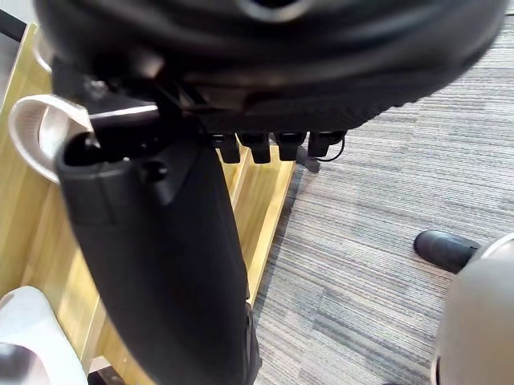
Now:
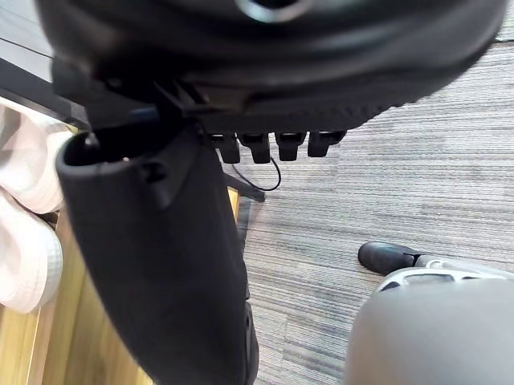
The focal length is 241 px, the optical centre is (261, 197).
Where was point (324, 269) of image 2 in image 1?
[371, 251]
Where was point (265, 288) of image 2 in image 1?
[304, 258]
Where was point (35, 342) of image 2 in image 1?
hidden
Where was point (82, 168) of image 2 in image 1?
on the gripper
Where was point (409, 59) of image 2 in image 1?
on the gripper
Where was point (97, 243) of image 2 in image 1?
on the gripper
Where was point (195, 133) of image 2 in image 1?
on the gripper
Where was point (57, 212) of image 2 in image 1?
hidden
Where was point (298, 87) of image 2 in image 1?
on the gripper
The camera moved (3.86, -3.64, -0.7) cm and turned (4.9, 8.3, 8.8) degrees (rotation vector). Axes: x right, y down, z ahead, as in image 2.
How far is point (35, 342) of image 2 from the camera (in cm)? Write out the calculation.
Match in image 1: hidden, so can't triangulate
Depth ≈ 23.2 cm
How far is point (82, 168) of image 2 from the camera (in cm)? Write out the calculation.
Match in image 1: it moves with the camera, so can't triangulate
Depth ≈ 4.0 cm
